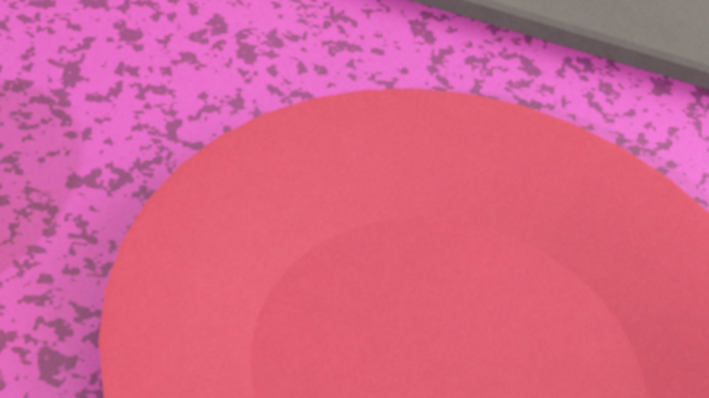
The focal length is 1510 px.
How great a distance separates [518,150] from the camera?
0.545 m

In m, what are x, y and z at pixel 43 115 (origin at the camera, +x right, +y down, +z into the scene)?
(-0.112, -0.030, 0.541)

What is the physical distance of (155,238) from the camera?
0.490 meters

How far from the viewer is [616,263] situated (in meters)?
0.526

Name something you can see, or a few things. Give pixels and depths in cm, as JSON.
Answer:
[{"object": "plate", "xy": [450, 354], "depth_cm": 49.6}]

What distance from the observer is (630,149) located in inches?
22.65

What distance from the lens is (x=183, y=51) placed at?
1.878 feet

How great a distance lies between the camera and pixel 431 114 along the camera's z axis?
1.795 ft

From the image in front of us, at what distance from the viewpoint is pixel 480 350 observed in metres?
0.499

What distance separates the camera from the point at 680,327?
1.675 ft
